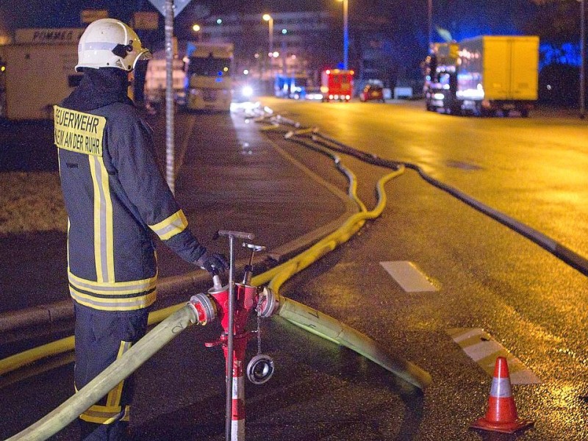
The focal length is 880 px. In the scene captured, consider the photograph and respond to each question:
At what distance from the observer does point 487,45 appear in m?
42.5

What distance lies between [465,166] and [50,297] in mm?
13379

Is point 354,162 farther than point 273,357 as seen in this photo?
Yes

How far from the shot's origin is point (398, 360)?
5.10 m

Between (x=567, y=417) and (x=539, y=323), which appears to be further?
(x=539, y=323)

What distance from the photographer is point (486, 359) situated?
611 centimetres

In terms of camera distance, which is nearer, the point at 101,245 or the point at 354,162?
the point at 101,245

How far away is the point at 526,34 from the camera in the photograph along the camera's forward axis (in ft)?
204

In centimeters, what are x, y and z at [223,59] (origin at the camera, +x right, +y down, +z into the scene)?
(-391, -886, 4841)

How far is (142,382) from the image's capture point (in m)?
5.61

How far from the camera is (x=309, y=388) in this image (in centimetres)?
552

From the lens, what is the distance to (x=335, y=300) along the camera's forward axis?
314 inches

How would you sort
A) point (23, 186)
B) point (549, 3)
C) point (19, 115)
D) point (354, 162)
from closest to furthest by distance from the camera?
1. point (23, 186)
2. point (354, 162)
3. point (19, 115)
4. point (549, 3)

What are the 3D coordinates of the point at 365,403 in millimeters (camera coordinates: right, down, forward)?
(430, 1096, 5262)

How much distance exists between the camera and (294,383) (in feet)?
18.4

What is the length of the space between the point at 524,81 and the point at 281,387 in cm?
3942

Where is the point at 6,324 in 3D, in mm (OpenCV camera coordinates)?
(-2183, 791, 6672)

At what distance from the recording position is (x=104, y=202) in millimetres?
3816

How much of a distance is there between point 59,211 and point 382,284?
4.95 metres

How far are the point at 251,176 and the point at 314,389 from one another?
39.2 ft

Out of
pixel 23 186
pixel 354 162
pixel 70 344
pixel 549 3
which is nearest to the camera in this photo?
pixel 70 344

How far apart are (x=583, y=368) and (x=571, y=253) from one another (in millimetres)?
3789

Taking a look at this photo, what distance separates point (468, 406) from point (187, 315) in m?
2.23
